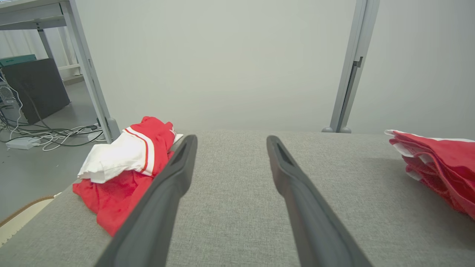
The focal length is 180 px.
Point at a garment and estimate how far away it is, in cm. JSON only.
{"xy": [139, 155], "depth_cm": 26.3}
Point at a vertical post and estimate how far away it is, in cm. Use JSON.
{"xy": [42, 32], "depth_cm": 141.6}
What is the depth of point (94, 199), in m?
0.231
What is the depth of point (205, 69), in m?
0.669
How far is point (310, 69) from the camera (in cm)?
61.6
